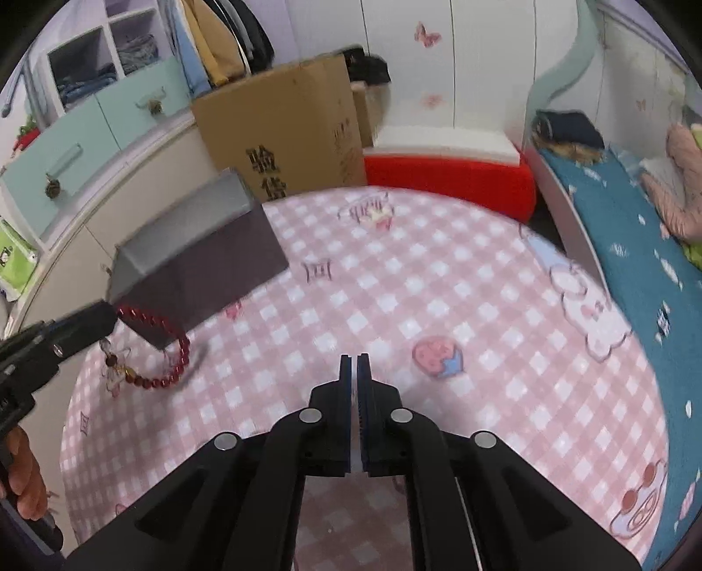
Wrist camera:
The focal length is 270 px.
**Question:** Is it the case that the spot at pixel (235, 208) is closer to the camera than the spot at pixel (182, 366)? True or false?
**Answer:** False

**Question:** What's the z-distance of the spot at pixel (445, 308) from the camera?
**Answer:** Approximately 6.8 in

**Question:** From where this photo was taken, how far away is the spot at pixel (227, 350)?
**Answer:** Approximately 7.2 in

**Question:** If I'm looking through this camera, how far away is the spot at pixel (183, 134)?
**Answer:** Approximately 25.7 in

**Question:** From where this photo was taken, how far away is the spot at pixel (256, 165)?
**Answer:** Approximately 30.8 in

